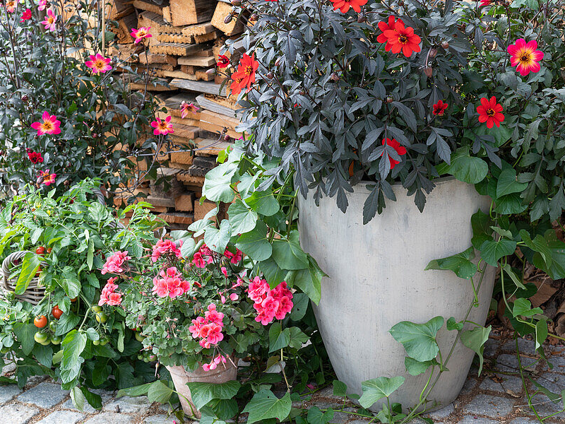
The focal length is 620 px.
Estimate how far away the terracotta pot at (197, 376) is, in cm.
178.4
